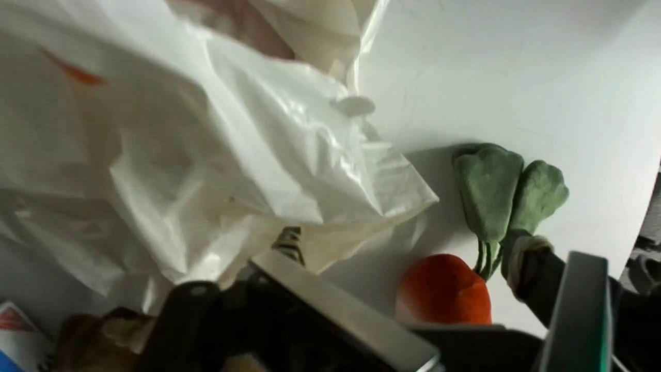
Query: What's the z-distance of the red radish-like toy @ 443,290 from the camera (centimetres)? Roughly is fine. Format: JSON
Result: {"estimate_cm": 29}
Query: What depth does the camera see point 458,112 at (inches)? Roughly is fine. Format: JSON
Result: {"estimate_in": 13}
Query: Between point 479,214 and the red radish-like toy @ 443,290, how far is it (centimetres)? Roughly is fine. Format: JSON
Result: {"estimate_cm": 6}
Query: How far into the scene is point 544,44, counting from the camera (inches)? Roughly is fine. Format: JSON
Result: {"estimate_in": 12}
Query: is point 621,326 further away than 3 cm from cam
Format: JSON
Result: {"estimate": true}
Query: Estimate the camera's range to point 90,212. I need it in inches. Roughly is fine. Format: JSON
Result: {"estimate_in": 11}
